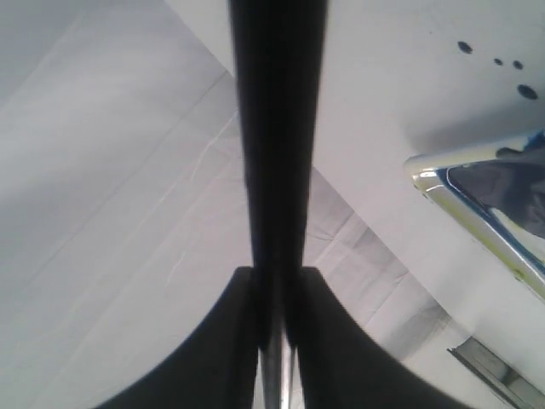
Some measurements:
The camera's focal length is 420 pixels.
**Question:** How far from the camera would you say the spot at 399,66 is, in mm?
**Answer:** ~173 mm.

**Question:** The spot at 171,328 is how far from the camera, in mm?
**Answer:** ~681 mm.

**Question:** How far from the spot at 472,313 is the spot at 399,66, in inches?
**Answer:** ~23.7 in.

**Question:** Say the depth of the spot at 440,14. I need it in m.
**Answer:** ~0.128 m.

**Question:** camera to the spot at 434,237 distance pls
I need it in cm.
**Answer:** ~39.5 cm.

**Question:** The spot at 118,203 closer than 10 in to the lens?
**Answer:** No.

